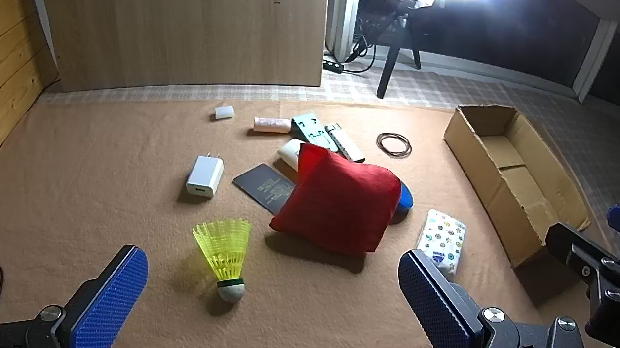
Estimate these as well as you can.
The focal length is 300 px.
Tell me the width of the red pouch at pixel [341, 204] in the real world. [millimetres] 106 mm.
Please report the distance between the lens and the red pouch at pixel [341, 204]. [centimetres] 30.3 cm.
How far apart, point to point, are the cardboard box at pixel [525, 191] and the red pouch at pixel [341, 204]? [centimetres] 34.5 cm.
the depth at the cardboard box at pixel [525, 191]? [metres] 0.367 m.
